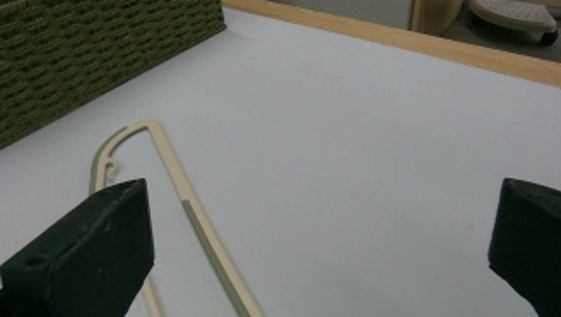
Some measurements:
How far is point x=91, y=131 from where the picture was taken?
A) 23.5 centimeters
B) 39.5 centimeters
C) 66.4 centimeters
B)
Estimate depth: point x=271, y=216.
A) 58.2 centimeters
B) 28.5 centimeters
B)
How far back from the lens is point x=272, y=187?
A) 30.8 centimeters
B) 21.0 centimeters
A)
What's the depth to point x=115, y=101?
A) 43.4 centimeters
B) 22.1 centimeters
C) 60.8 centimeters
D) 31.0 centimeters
A)
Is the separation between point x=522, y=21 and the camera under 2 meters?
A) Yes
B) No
A)
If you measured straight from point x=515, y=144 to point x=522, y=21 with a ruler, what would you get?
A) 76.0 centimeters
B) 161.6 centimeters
B)
